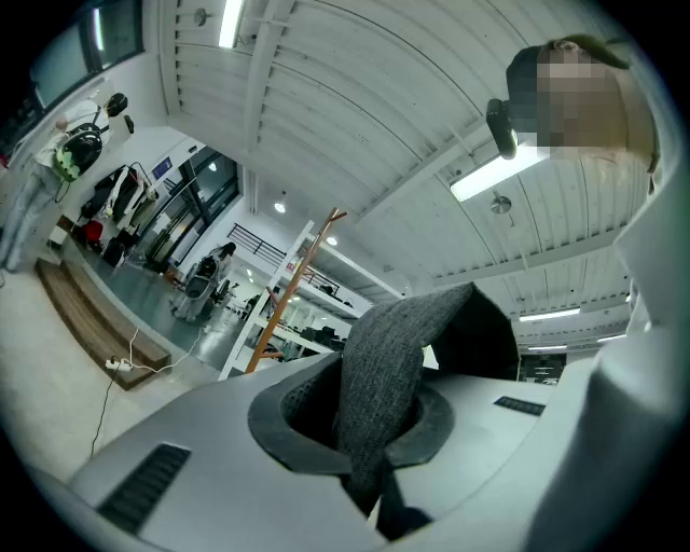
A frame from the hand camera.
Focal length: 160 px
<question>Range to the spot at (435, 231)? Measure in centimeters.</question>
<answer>202.6 centimeters.</answer>
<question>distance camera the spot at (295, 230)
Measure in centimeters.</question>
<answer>664.9 centimeters.</answer>
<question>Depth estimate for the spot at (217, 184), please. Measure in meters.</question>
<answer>3.922 meters.</answer>
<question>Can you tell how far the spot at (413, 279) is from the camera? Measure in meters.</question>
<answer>2.801 meters.</answer>
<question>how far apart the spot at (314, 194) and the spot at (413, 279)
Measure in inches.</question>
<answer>85.1 inches.</answer>
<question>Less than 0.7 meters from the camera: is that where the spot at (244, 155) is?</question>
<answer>No.</answer>
